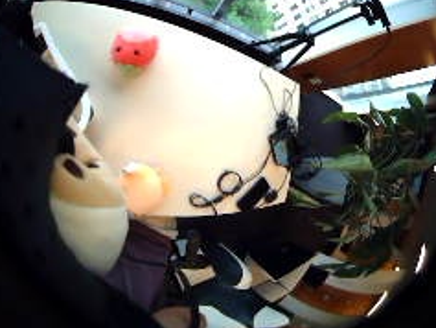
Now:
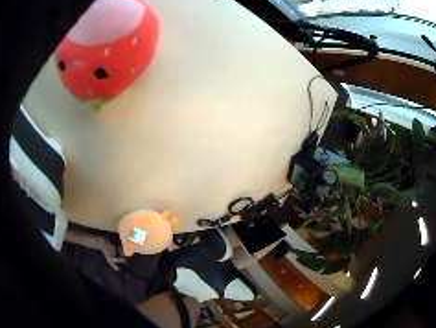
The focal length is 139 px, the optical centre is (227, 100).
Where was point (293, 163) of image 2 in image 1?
[271, 141]
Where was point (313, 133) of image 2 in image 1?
[282, 115]
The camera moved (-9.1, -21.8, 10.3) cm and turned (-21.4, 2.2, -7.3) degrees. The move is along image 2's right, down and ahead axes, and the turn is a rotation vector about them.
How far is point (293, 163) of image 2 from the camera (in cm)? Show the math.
Match in image 1: (271, 141)
Lens distortion: too large to triangulate
Depth by eye ≈ 41.4 cm
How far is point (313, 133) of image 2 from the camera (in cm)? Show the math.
Match in image 1: (282, 115)
Lens distortion: too large to triangulate
Depth by eye ≈ 43.3 cm
